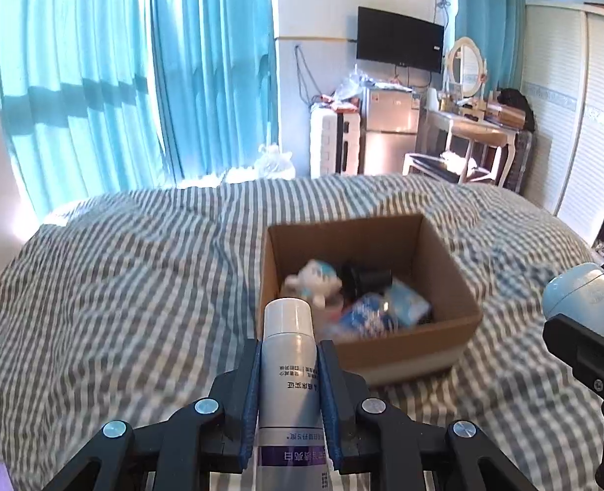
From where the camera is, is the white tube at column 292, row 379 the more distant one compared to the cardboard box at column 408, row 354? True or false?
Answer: false
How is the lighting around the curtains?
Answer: Bright daylight is coming through and around the curtains.
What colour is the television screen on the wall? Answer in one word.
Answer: Black
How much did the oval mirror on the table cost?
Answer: I can't tell the mirror's price from a photo.
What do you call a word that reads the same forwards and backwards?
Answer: A palindrome
